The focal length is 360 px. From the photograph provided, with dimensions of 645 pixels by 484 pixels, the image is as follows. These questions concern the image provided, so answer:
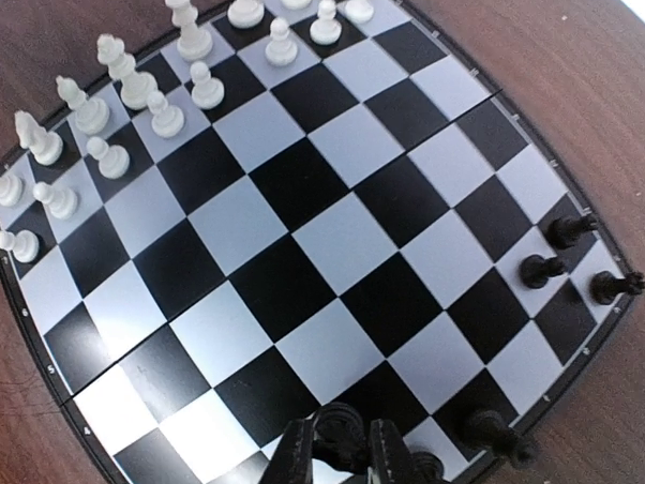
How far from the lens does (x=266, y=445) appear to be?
0.424 feet

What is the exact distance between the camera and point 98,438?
126 millimetres

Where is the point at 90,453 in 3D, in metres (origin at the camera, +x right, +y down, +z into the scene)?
(-0.107, 0.096, 0.124)

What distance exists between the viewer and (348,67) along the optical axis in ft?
0.547

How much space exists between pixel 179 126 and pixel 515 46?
0.216 m

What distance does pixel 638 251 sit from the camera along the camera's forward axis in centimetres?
17.0

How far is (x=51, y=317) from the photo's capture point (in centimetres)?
13.6

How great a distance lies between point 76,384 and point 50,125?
0.137 m

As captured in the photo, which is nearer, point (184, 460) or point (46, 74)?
point (184, 460)

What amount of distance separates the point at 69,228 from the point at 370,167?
14.5 centimetres

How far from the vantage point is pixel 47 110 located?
6.93 inches

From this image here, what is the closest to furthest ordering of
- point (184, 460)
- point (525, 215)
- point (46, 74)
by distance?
1. point (184, 460)
2. point (525, 215)
3. point (46, 74)

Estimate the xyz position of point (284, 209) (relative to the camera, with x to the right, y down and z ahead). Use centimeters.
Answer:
(-1.6, -1.4, 15.0)

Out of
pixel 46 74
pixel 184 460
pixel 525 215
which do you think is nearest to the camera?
pixel 184 460

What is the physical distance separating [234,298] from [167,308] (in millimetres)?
29

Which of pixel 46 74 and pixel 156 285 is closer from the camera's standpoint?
pixel 156 285

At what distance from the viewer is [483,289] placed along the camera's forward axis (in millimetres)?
145

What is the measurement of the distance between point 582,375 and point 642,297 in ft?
0.275

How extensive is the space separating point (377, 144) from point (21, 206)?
0.610ft

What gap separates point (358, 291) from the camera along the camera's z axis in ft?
0.471

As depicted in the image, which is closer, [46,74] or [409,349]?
[409,349]

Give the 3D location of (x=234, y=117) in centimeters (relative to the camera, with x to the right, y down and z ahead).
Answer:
(-4.1, -5.8, 15.9)

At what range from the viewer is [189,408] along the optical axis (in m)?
0.131
